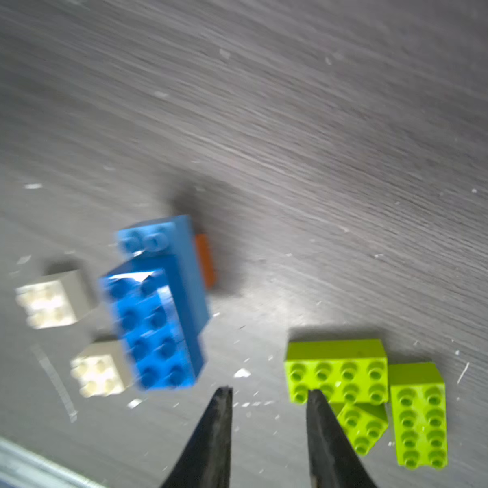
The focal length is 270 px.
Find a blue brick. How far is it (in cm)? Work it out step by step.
Location: (143, 287)
Edge pixels: (134, 259), (176, 387)
Size in pixels = √((176 − 134)² + (387 − 259)²) = 135 px
Actual size ≈ 6.6 cm
Distance = focal length × actual size / size in pixels = 270 × 6.6 / 135 = 13.2 cm
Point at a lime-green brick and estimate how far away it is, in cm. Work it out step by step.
Location: (417, 388)
Edge pixels: (415, 363), (422, 465)
Size in pixels = √((422 − 415)² + (465 − 363)²) = 102 px
Actual size ≈ 6.4 cm
Distance = focal length × actual size / size in pixels = 270 × 6.4 / 102 = 16.9 cm
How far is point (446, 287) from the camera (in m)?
0.17
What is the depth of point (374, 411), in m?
0.18
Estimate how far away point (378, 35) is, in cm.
13.5
